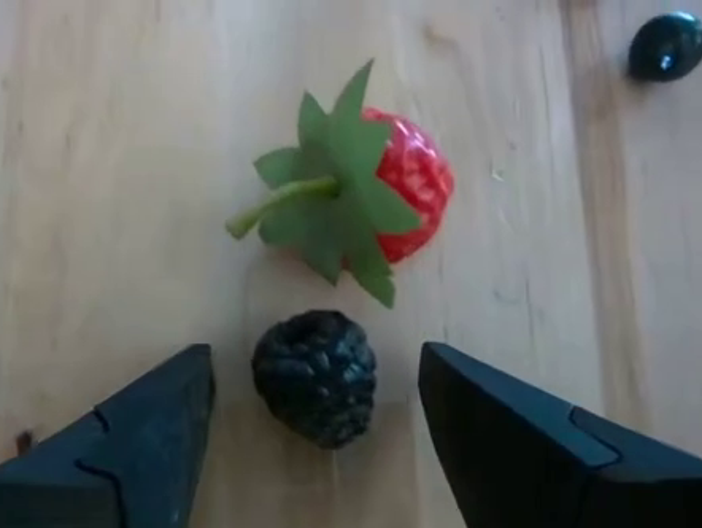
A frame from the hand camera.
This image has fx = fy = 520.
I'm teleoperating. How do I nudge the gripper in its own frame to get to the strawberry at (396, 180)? The move is 1.0 cm to the right, 4.2 cm up and 0.7 cm back.
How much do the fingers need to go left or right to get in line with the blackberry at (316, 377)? Looks like 0.3 cm to the left.
